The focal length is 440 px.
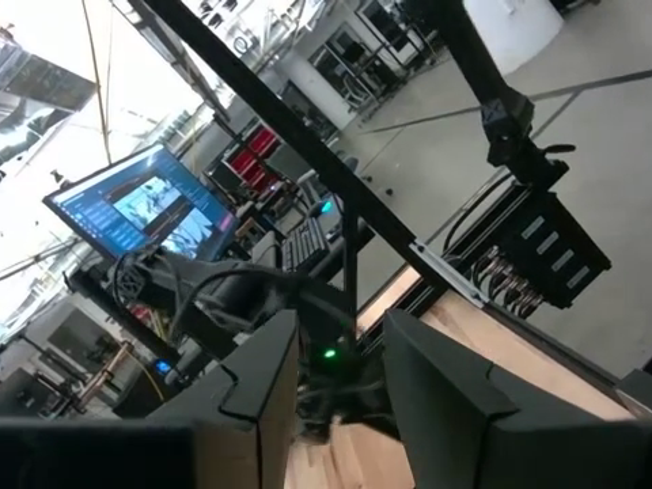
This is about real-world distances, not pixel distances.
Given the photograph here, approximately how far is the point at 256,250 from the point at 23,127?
3.392 m

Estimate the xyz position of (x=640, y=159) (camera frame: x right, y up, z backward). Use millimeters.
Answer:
(1374, 371, -1989)

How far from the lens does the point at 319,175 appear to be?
69.7 cm

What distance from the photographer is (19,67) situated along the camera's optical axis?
2861 mm

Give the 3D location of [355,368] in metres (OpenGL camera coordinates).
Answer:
(0.030, -0.132, -0.468)

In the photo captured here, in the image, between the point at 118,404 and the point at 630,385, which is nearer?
the point at 630,385

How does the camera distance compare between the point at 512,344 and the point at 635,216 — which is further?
the point at 635,216

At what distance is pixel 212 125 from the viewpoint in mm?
4889

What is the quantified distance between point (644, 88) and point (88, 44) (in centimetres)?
386.9

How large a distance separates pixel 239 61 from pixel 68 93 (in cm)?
373.1

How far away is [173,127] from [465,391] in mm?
5207

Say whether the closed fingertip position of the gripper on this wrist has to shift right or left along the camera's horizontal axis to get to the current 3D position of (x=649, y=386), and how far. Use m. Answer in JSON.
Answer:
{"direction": "right", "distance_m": 0.239}

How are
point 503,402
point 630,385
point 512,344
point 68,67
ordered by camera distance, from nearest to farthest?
point 503,402 → point 630,385 → point 512,344 → point 68,67

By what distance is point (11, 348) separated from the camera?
4351mm

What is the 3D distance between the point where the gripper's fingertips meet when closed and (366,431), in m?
0.601

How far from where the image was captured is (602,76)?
9.237 feet

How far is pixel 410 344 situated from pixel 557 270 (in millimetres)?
777

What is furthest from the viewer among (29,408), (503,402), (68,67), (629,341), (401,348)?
(29,408)

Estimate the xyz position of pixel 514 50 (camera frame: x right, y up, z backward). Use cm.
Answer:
(160.0, 165.2, -383.5)

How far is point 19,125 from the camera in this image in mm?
3711

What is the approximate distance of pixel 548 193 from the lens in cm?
75.2

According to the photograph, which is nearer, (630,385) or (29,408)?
(630,385)

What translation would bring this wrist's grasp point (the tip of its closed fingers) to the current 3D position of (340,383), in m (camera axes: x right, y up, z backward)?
(0.010, -0.125, -0.349)

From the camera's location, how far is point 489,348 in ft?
1.919

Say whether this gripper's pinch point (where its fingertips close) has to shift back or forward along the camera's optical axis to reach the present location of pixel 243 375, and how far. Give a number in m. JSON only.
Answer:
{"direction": "back", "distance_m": 0.040}

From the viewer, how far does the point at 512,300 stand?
2.534ft

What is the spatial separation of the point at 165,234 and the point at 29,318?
430.1cm
